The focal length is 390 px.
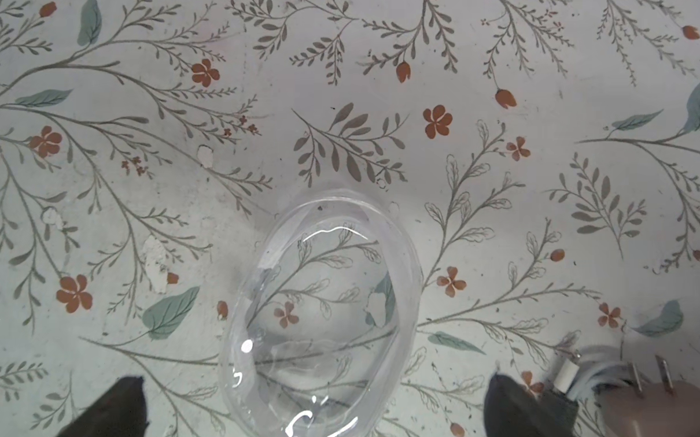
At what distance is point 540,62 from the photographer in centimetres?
20.7

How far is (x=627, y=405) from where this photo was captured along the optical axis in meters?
0.20

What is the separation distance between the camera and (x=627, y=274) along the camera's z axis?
0.690 feet

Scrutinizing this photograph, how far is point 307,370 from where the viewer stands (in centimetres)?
20.0

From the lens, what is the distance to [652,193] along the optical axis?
21.1 cm

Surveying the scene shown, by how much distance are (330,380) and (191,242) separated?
0.10 metres

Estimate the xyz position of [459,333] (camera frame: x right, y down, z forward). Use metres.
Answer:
(0.054, 0.053, 0.205)

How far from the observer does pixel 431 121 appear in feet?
0.67

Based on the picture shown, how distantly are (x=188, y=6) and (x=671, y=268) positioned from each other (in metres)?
0.28

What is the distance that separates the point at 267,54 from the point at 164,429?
18.4cm

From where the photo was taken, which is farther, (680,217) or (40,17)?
(680,217)

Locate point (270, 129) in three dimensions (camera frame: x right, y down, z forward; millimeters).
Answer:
(-42, -44, 197)

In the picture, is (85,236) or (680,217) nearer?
(85,236)

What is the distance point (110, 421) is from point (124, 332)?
0.435 ft

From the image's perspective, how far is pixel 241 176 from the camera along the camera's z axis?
0.645 feet

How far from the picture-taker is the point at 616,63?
0.686 feet

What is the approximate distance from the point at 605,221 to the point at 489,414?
152mm

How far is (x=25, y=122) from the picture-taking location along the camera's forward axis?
18.8 cm

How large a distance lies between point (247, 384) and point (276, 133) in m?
0.12

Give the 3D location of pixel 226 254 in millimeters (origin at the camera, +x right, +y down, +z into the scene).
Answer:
(-64, 17, 196)

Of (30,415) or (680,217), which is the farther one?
(680,217)
